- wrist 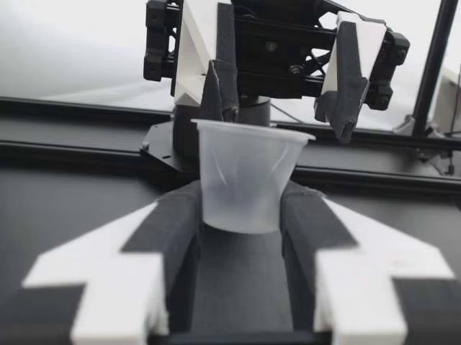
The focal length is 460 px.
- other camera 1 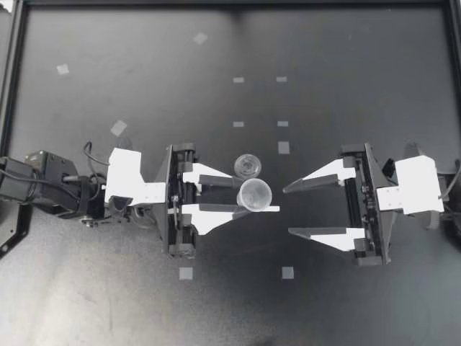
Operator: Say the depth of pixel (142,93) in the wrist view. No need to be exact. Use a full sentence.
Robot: The distance from the camera to pixel (142,93) in the wrist view is 876 millimeters.
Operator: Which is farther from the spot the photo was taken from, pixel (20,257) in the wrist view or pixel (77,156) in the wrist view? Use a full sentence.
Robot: Between pixel (20,257) in the wrist view and pixel (77,156) in the wrist view, the greater distance from the camera belongs to pixel (77,156) in the wrist view.
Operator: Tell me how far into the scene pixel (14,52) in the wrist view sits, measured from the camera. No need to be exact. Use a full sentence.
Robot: The depth of pixel (14,52) in the wrist view is 789 millimeters.
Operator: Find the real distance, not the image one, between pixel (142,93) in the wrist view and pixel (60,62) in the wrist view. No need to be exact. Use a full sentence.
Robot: The actual distance between pixel (142,93) in the wrist view and pixel (60,62) in the wrist view is close to 153 millimeters.
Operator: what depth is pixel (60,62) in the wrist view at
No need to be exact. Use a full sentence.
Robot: The distance between the lens and pixel (60,62) in the wrist view is 822 millimeters.
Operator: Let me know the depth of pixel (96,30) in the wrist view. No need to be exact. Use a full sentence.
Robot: From the lens, pixel (96,30) in the wrist view is about 813 millimeters away.
